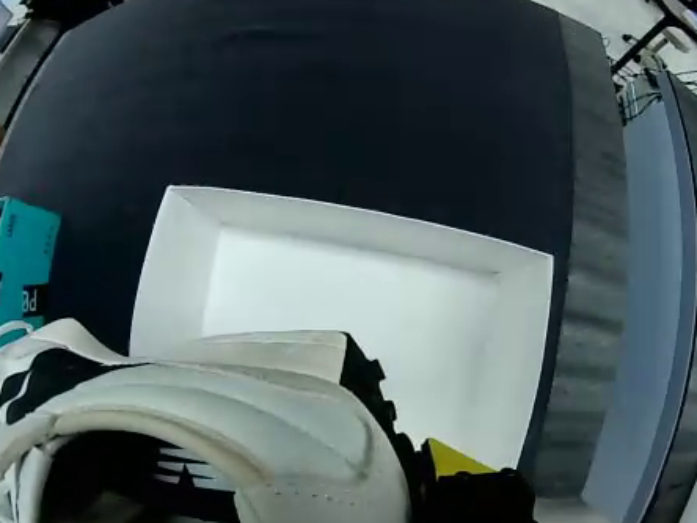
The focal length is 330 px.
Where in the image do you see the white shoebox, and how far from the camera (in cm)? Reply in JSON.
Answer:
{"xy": [371, 307], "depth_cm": 40.0}

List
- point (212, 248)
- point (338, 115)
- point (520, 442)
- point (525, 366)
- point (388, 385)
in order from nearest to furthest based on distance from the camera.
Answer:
point (520, 442)
point (525, 366)
point (388, 385)
point (212, 248)
point (338, 115)

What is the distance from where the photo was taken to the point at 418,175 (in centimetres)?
42.8

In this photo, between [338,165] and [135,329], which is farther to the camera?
[338,165]

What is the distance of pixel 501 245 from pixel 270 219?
0.24 metres

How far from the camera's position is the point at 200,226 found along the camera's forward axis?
0.37 meters

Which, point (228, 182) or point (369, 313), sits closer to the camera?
point (369, 313)

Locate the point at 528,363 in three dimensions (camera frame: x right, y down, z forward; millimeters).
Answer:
(164, 90, 261)

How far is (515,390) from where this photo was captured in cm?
27.0

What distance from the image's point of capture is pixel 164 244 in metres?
0.30

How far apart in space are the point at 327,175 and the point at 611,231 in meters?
0.44

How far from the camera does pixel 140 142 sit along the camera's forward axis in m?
0.47

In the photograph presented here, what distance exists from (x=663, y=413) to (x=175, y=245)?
88.4 centimetres

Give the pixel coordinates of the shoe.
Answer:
(197, 464)

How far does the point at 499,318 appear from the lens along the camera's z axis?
353 millimetres

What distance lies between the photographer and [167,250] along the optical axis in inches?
12.33

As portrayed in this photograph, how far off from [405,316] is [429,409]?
0.398ft

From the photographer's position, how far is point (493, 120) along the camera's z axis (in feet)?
1.44

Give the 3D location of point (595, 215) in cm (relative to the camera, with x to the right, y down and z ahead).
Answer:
(37.5, -8.7, 40.8)
